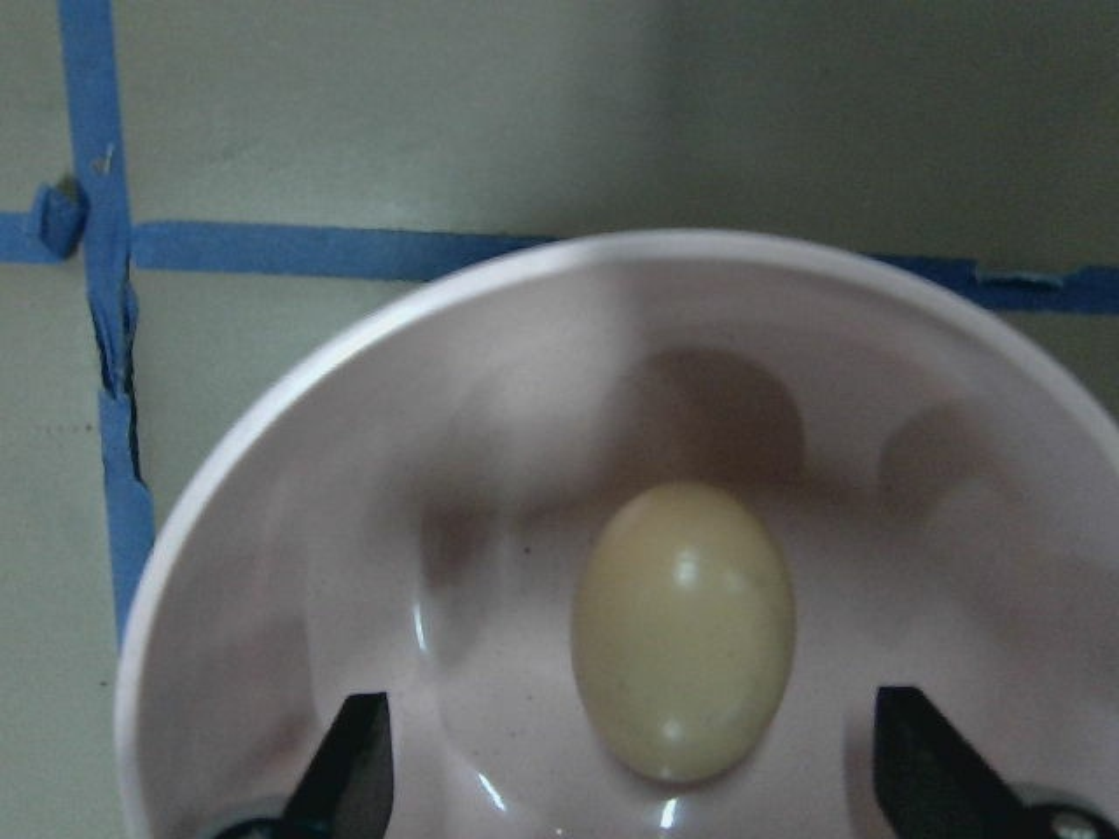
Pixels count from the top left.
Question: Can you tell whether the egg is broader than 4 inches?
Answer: nope

